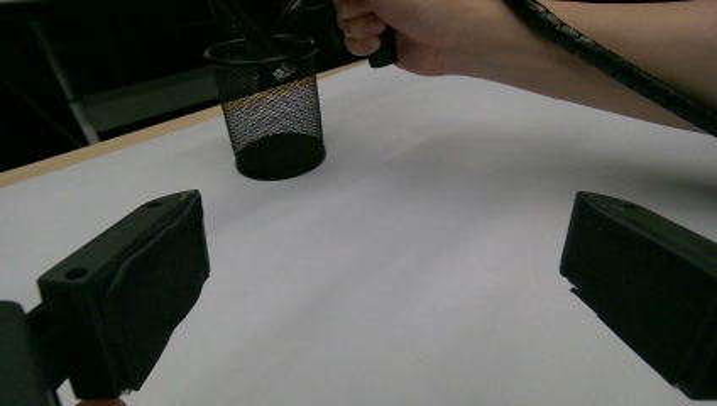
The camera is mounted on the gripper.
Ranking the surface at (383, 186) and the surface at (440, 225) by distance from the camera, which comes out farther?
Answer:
the surface at (383, 186)
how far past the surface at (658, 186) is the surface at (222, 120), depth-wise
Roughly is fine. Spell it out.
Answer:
fifteen centimetres
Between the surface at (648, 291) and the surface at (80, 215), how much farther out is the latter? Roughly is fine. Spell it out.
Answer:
twenty-one centimetres
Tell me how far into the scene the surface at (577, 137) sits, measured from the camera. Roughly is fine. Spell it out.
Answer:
thirty-six centimetres
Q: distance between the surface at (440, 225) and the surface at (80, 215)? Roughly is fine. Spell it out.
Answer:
twenty-eight centimetres
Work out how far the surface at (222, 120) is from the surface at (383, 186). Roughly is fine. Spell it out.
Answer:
twenty-four centimetres
